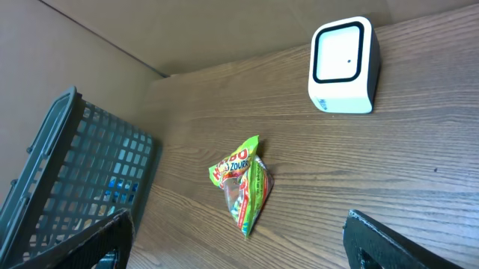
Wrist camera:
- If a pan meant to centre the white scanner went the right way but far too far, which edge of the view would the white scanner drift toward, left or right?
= left
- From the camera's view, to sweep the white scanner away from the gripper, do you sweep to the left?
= no
